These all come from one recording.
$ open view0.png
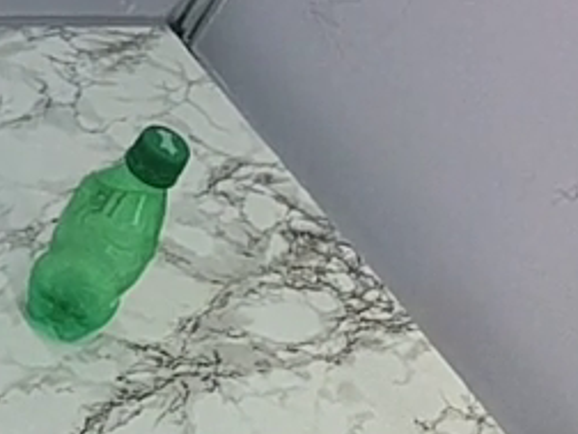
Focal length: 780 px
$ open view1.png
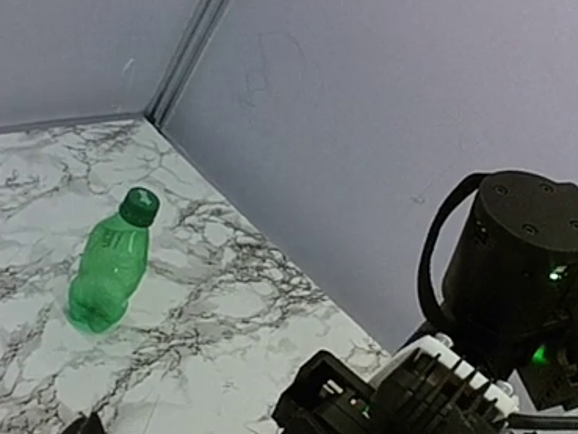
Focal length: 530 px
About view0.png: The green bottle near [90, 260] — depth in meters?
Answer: 0.446 metres.
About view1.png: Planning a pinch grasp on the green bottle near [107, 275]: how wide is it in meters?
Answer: The green bottle near [107, 275]: about 0.058 metres.
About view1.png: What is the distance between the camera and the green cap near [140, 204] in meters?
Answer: I'd say 0.428 metres.
